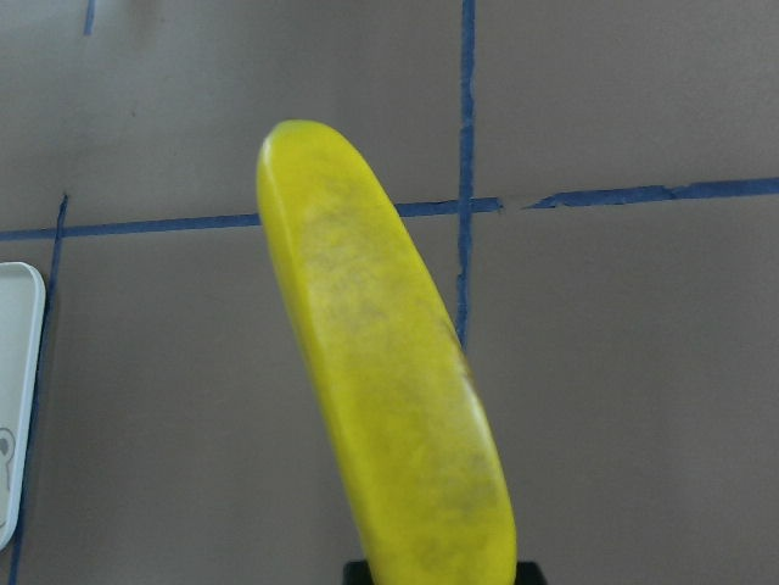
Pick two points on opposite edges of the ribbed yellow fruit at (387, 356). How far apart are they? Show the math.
True size ≈ 3.7 cm
Endpoints: (313, 380), (455, 334)
Size in pixels = sqrt((455 - 313)^2 + (380 - 334)^2) = 149 px
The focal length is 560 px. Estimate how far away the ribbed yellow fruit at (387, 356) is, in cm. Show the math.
Depth = focal length * true size / size in pixels = 560 * 3.7 / 149 = 13.9 cm
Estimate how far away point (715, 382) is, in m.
0.320
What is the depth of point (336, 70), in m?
0.450
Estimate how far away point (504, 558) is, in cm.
12.4
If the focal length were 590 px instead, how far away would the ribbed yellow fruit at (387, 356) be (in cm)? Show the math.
Depth = focal length * true size / size in pixels = 590 * 3.7 / 149 = 14.7 cm
